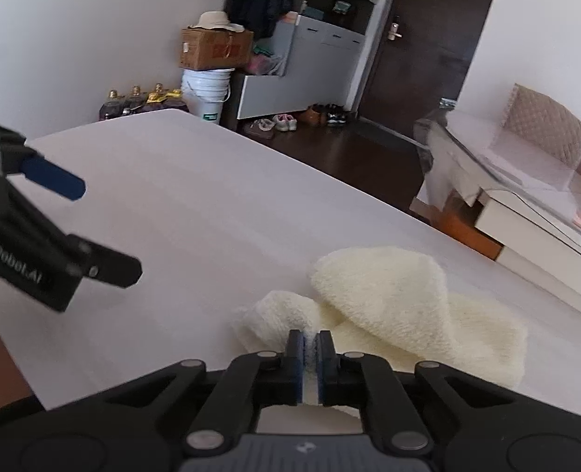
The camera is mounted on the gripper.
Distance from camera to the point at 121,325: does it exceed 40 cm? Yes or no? no
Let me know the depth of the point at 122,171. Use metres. about 0.366 m
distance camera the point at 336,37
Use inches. about 107.4 in
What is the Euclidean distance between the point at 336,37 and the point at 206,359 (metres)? about 3.170 m
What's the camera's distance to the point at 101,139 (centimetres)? about 42.7 cm
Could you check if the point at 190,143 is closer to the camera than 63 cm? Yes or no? yes
